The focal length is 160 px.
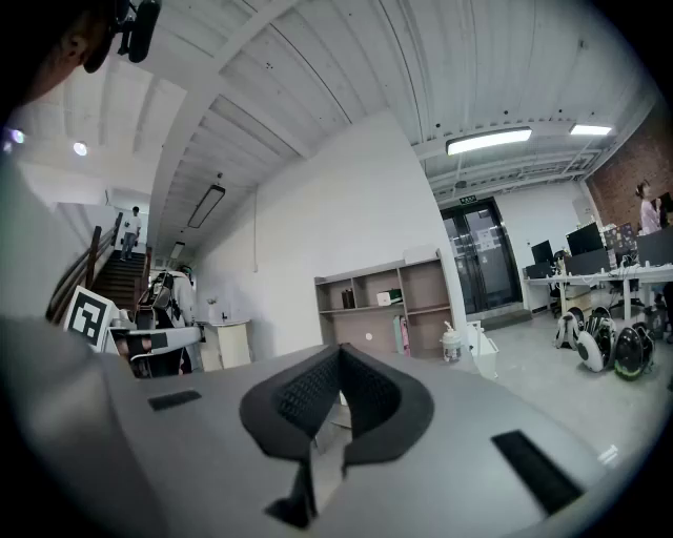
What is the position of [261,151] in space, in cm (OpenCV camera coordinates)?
(-98.6, -145.5, 161.3)

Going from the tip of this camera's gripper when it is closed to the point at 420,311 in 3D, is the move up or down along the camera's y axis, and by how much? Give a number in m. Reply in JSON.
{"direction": "down", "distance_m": 0.191}

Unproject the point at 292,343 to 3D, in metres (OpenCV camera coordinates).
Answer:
(-0.456, 0.724, 1.419)

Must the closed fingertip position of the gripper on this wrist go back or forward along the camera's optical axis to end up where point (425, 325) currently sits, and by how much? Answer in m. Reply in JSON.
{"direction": "forward", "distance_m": 0.795}

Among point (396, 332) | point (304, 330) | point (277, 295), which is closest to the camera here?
point (396, 332)

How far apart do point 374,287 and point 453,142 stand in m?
1.740

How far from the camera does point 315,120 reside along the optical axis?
133.7 centimetres

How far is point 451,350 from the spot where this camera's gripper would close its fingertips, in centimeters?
84.2

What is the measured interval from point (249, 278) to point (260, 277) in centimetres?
25.0

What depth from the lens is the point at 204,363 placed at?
145.5cm

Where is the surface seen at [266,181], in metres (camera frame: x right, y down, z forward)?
(-1.046, -1.235, 1.985)

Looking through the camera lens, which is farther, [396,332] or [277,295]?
[277,295]

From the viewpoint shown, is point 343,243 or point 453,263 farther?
point 343,243

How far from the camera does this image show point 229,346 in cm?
129.0

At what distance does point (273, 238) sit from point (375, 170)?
1.260 metres

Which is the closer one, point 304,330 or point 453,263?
point 453,263

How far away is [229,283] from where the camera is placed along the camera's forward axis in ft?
7.191

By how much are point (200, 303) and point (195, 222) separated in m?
2.078

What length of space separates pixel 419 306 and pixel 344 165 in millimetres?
1349

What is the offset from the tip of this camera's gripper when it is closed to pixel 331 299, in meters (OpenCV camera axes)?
(-0.060, 0.202, 1.145)

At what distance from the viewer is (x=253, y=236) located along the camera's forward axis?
1.940 metres

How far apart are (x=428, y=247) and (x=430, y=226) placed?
0.145 metres

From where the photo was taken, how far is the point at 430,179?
2255mm

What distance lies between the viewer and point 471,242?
2.824 m

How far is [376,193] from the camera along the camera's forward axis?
1.149m

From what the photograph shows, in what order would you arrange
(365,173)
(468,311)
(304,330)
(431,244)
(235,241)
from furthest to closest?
(468,311)
(235,241)
(304,330)
(365,173)
(431,244)

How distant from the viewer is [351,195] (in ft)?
4.138
